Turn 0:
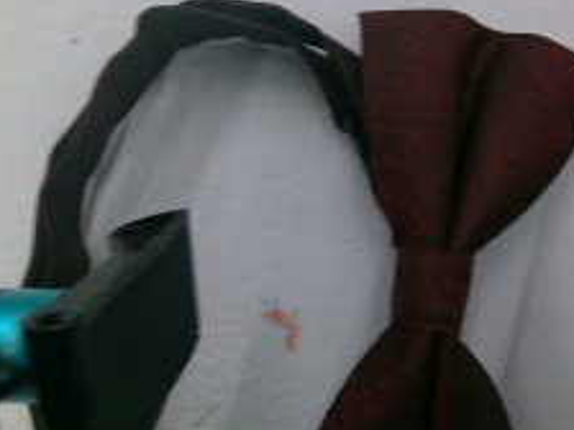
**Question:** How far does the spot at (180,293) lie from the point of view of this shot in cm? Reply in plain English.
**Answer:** Approximately 9.2 centimeters.

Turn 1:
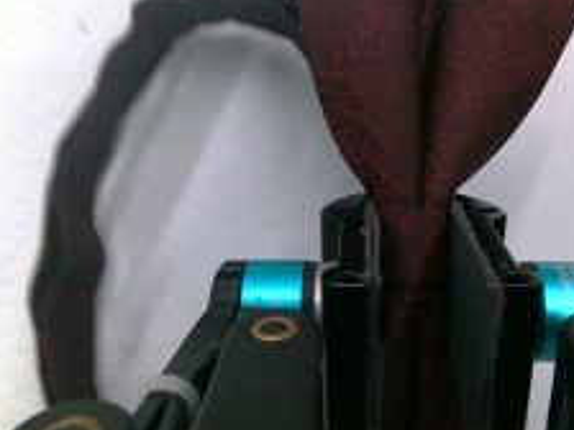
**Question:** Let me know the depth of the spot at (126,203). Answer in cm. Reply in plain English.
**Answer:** Maybe 14.2 centimeters.

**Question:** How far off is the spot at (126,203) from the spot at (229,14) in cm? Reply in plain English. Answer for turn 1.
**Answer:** Around 5.6 centimeters.

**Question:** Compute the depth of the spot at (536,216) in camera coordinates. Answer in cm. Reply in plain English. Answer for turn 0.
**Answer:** Somewhere near 12.0 centimeters.

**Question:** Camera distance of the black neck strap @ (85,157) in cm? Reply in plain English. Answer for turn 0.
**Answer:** Estimated at 14.2 centimeters.

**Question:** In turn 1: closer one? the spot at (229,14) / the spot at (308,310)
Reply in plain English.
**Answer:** the spot at (308,310)

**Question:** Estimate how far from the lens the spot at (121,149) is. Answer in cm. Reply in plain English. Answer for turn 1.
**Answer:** 14.5 centimeters or so.

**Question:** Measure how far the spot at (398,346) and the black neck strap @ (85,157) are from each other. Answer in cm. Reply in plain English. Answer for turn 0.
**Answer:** It comes to 8.8 centimeters.

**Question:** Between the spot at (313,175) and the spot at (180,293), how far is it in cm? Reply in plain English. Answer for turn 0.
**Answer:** They're about 5.2 centimeters apart.

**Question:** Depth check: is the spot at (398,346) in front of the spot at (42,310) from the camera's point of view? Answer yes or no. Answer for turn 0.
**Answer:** no

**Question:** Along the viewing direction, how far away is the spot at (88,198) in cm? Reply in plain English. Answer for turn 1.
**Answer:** Depth: 14.3 centimeters.

